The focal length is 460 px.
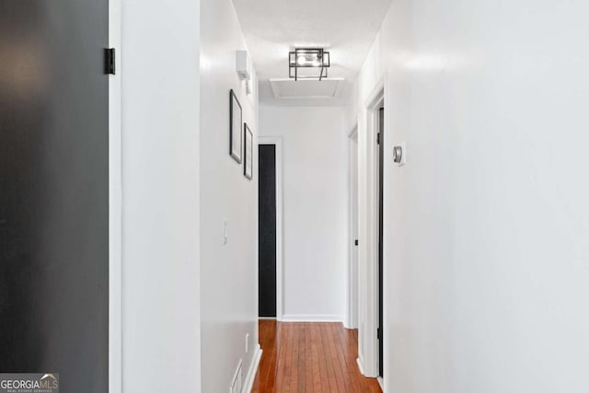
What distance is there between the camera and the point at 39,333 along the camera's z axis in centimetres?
115

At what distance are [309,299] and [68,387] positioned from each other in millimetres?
4069

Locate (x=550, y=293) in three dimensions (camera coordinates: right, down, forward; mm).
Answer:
(546, 206, 972)

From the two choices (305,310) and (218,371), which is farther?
(305,310)

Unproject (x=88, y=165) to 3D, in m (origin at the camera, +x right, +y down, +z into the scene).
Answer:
(-0.63, -0.10, 1.41)

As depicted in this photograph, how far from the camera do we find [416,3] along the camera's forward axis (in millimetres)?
2076

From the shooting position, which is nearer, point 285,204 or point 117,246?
point 117,246

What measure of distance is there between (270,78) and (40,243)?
3.17 m

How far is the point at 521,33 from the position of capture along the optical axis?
1095 mm

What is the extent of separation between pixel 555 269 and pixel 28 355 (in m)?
1.23

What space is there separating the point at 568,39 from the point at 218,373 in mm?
1864

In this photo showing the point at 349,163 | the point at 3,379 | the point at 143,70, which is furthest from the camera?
the point at 349,163

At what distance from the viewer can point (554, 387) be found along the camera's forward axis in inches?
37.8

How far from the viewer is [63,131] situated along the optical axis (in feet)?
4.11

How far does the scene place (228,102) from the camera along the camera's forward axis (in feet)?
8.00

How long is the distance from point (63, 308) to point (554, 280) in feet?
4.01

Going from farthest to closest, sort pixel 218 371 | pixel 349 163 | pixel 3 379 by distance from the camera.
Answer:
pixel 349 163, pixel 218 371, pixel 3 379

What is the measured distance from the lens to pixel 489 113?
1283 millimetres

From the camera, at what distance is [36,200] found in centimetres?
114

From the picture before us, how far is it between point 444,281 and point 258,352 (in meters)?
2.57

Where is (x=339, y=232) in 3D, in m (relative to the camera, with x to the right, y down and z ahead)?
(0.51, 0.41, 5.24)

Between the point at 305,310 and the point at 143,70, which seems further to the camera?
the point at 305,310

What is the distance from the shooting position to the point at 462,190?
149 cm
